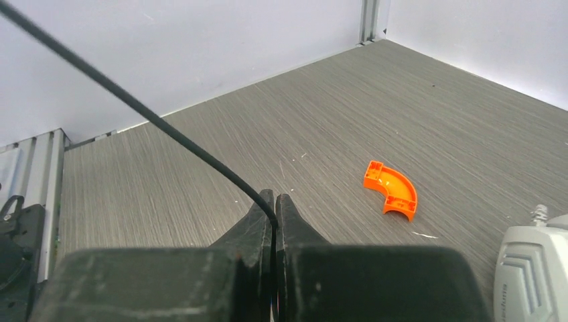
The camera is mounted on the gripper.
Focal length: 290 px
Need to know how much deeper the point at <213, 95> is than the point at <130, 196>. (Unit: cm) Round it. Number only.
Answer:
26
How far off is the point at <351, 129> from whoever took this picture, in cm? Round it. Number only.
Answer:
45
Which of these two is further from the camera: the point at <24, 174>, the point at <31, 284>?
Answer:
point at <24, 174>
I want to know how far the point at <341, 104> is from the camera. (Unit: cm) Round it. Number only.
Answer:
50
Estimate how far from the lens the point at <252, 112> is. (Unit: cm) Round it. Number only.
Answer:
52
Judging from the image, how far is the point at <252, 112> from the point at <341, 104>, in cm? Round it. Number only.
Answer:
16
